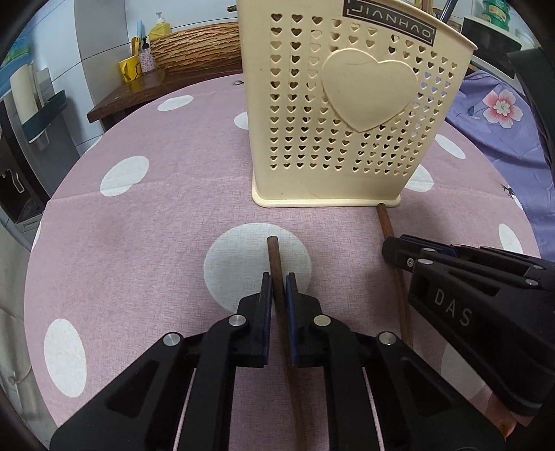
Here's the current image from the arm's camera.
nearer of pixel <187, 100> and the dotted tablecloth at <138, 243> - the dotted tablecloth at <138, 243>
pixel <278, 186> vs pixel <364, 120> farther - pixel <278, 186>
pixel <150, 123> to pixel <278, 186> dist - 10.5 inches
deeper object, the cream holder at <340, 115> vs pixel <268, 191> - pixel <268, 191>
depth gap pixel <150, 123> vs pixel <342, 305> - 5.7 inches
pixel <403, 276> z distance from camera - 5.2 inches
